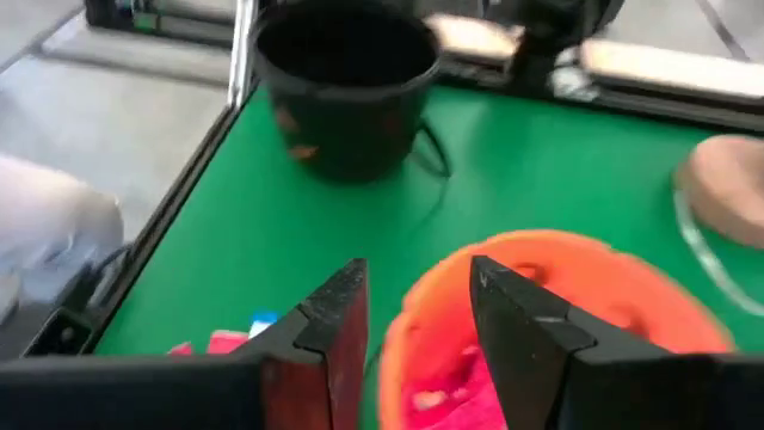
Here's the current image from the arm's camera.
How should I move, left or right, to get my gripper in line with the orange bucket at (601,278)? Right.
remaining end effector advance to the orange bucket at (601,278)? 111 mm.
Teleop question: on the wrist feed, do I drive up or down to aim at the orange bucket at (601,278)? Down.
